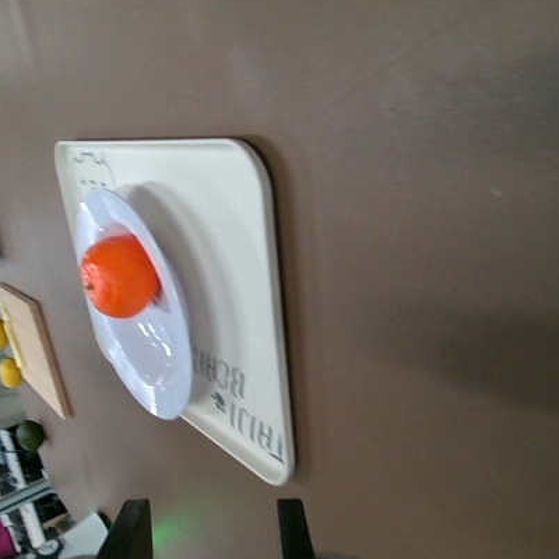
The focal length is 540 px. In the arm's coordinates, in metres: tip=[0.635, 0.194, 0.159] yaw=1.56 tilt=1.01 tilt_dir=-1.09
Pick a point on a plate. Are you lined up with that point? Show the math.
Plate: at (160, 380)
Spot straight below the gripper: (503, 355)
Gap right in the image ≈ -0.314 m
Gap up in the image ≈ -0.185 m
Image right, in the arm's axes = (cos(yaw), sin(yaw)) = (cos(1.56), sin(1.56)) = (0.011, 1.000)
Image up, in the arm's axes = (-sin(yaw), cos(yaw)) = (-1.000, 0.011)
Move = gap right · image right + gap up · image up = -0.314 · (0.011, 1.000) + (-0.185) · (-1.000, 0.011) = (0.182, -0.316) m
New position = tip + move = (0.635, 0.194) + (0.182, -0.316) = (0.817, -0.122) m
Length of the move = √(0.182² + (-0.316)²) = 0.365 m
Lined up (within 0.02 m)? 0.365 ≥ 0.02, so no
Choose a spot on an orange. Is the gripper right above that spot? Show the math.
Orange: at (118, 278)
Spot straight below the gripper: (503, 355)
Gap right in the image ≈ -0.315 m
Gap up in the image ≈ -0.065 m (measured in the arm's xy plane; from this camera angle, the point appears above the landing spot)
Image right, in the arm's axes = (cos(yaw), sin(yaw)) = (cos(1.56), sin(1.56)) = (0.011, 1.000)
Image up, in the arm's axes = (-sin(yaw), cos(yaw)) = (-1.000, 0.011)
Move = gap right · image right + gap up · image up = -0.315 · (0.011, 1.000) + (-0.065) · (-1.000, 0.011) = (0.062, -0.316) m
New position = tip + move = (0.635, 0.194) + (0.062, -0.316) = (0.697, -0.122) m
Length of the move = √(0.062² + (-0.316)²) = 0.322 m
Lined up (within 0.02 m)? 0.322 ≥ 0.02, so no
